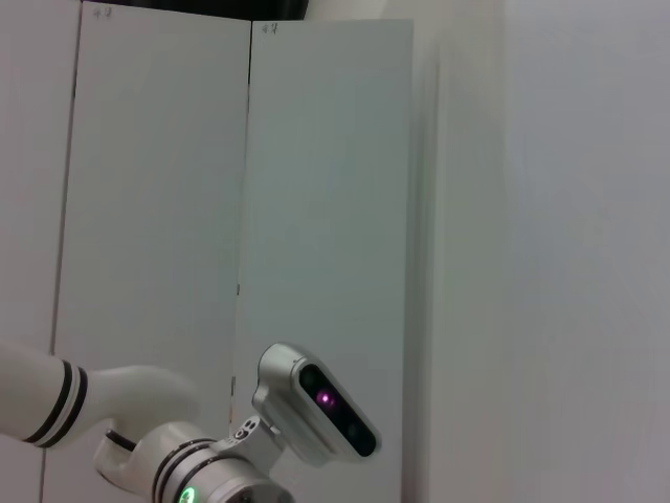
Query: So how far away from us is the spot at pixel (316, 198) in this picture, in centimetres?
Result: 153.9 cm, roughly.
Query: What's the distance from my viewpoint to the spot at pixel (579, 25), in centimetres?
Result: The camera is 79.9 cm from the spot at pixel (579, 25).
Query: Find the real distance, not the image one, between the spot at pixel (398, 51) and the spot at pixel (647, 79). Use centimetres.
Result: Around 98.7 cm.
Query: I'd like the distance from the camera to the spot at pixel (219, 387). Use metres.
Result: Looks like 1.506 m.
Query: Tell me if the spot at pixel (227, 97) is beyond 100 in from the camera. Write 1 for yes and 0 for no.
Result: 0
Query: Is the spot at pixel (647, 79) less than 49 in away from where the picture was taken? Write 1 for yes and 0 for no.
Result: 1
